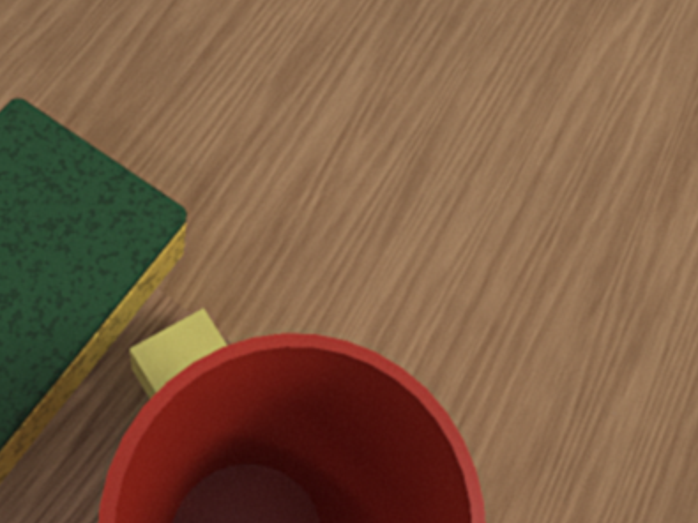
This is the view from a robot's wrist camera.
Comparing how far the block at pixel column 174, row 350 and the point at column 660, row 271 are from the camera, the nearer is the block at pixel column 174, row 350.
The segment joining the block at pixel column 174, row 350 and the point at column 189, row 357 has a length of 0.005m.
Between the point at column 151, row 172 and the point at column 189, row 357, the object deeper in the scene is the point at column 151, row 172.
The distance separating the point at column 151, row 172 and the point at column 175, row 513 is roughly 0.122m.
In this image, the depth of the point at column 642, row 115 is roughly 0.357m.
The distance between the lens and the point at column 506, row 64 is 0.350m.
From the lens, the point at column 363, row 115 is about 0.325m away.
